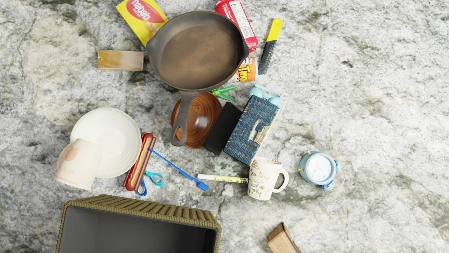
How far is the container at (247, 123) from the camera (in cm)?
77.2
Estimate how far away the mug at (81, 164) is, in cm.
75.7
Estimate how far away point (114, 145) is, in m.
0.795
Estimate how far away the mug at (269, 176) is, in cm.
83.6
